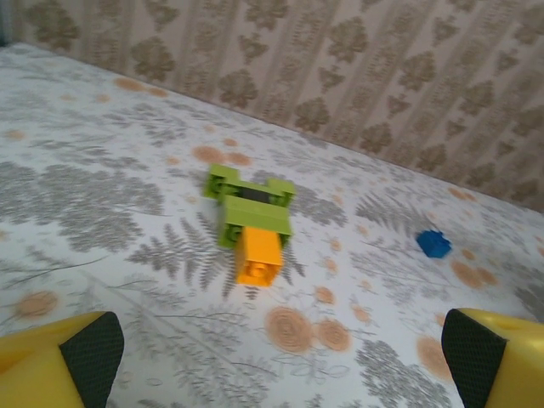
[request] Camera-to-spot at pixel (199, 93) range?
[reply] 563 mm
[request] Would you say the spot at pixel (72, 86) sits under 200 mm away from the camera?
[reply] no
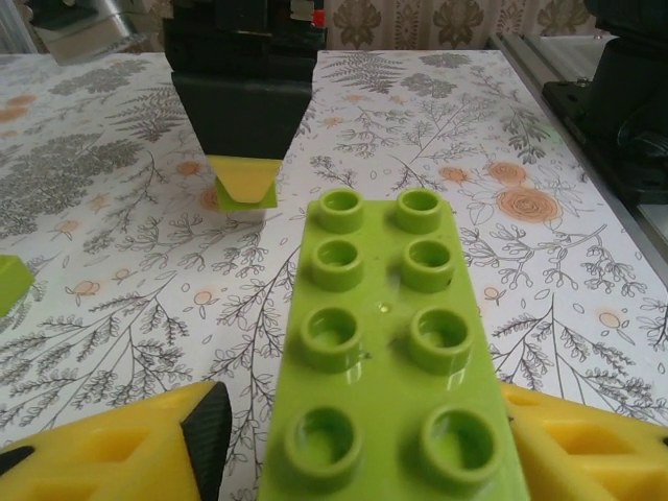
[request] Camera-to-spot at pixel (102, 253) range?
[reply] 243 mm
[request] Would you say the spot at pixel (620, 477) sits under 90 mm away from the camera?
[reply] yes
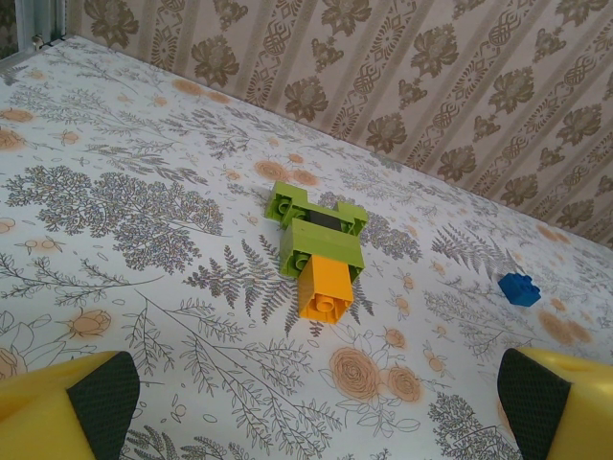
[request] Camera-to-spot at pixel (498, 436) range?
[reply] 277 mm
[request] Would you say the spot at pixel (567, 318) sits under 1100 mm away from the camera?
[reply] yes
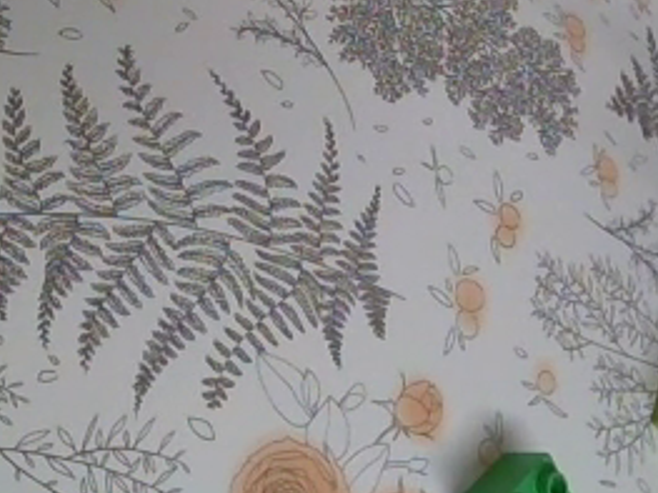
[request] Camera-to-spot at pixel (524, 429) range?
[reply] 342 mm
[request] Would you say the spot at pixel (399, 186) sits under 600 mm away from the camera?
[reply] yes
